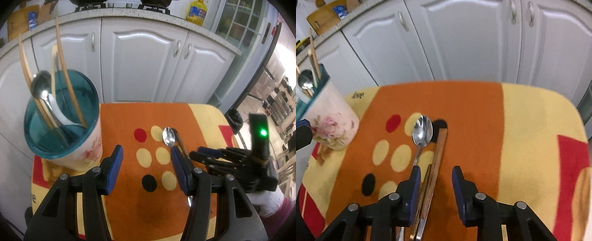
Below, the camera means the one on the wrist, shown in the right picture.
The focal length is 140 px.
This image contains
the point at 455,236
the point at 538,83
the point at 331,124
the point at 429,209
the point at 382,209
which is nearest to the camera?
the point at 382,209

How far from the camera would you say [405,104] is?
243 mm

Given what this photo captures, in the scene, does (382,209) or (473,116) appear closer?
(382,209)

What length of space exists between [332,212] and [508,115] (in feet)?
1.08

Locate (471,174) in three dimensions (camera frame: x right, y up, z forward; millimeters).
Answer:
(33, -61, 147)

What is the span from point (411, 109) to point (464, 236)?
0.20 m

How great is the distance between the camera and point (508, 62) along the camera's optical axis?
0.54 metres

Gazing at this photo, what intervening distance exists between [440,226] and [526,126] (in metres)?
0.17

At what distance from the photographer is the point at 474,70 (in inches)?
25.21

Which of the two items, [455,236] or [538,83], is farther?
[538,83]

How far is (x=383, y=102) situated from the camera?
0.26 m

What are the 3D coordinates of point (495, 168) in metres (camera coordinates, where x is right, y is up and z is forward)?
(0.061, -0.054, 0.144)

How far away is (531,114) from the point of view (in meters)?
0.17

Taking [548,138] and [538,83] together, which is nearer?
[548,138]

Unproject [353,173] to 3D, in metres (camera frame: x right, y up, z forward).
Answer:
(-0.148, -0.083, 0.178)

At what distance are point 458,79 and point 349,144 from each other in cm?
62.3

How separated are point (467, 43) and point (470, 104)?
0.45 metres

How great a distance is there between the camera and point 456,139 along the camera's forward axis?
17.8cm

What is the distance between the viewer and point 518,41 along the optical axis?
17.13 inches

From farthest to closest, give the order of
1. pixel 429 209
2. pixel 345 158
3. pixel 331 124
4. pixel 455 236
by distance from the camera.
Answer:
pixel 345 158, pixel 331 124, pixel 429 209, pixel 455 236

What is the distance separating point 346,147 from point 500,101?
0.29 meters

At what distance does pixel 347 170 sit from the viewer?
18.4 centimetres

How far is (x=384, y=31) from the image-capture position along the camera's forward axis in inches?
21.08
